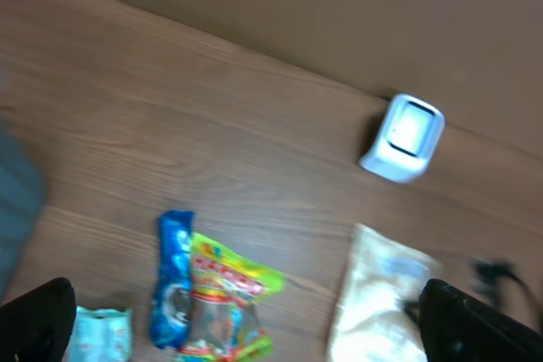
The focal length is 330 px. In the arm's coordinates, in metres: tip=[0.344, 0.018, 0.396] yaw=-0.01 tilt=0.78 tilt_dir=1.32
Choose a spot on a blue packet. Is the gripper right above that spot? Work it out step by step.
Blue packet: at (171, 300)
Going straight down, the gripper lands at: (177, 284)
Gap right in the image ~ -0.008 m
Gap up in the image ~ -0.021 m
Image right, in the arm's axes = (cos(yaw), sin(yaw)) = (cos(-0.01), sin(-0.01)) = (1.000, -0.010)
Image up, in the arm's axes = (-sin(yaw), cos(yaw)) = (0.010, 1.000)
Move = gap right * image right + gap up * image up = -0.008 * (1.000, -0.010) + (-0.021) * (0.010, 1.000) = (-0.008, -0.021) m
New position = tip + move = (0.344, 0.018) + (-0.008, -0.021) = (0.336, -0.003) m
Length of the move = sqrt((-0.008)**2 + (-0.021)**2) = 0.022 m
Lined up (within 0.02 m)? 0.022 >= 0.02, so no
